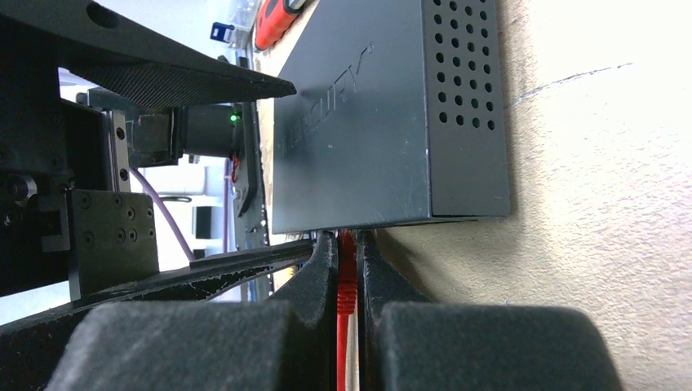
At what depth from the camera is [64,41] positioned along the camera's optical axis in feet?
0.36

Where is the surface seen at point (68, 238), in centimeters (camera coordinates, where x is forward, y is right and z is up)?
(13.0, -10.6, -1.4)

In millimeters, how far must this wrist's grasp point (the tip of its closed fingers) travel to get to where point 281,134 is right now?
99

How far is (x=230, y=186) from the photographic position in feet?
1.68

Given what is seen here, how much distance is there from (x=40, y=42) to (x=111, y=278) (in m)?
0.09

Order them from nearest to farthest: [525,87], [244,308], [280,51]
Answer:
[244,308] → [525,87] → [280,51]

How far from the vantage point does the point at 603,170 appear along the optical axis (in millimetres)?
76

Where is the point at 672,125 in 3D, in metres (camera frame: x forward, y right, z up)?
(0.066, 0.060, 0.014)

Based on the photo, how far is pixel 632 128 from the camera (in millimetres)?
72

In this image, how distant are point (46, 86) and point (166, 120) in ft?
0.85

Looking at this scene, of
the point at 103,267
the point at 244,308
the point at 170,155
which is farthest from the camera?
the point at 170,155

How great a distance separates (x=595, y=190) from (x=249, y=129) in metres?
0.37

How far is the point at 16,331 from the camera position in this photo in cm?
9.0

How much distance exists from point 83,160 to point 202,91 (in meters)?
0.06

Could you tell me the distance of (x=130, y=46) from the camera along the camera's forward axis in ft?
0.40

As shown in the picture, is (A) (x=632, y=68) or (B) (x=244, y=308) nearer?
(B) (x=244, y=308)

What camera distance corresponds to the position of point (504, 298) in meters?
0.10

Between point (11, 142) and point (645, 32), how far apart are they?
16.8 centimetres

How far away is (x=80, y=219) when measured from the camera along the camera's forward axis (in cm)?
13.1

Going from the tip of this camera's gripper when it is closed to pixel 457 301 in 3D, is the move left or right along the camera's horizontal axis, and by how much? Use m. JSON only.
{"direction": "right", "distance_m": 0.036}

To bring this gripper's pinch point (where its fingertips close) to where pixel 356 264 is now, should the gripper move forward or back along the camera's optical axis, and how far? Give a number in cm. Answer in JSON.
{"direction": "back", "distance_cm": 4.1}

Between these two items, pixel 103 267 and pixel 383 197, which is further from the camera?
pixel 103 267

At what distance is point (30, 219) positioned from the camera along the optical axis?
12.3 cm

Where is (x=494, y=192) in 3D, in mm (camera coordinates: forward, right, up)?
(88, 35, 2)

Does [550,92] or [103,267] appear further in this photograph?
[103,267]

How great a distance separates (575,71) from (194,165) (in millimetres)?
823

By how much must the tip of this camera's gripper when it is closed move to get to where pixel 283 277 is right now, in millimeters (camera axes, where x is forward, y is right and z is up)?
(140, -54, -37)
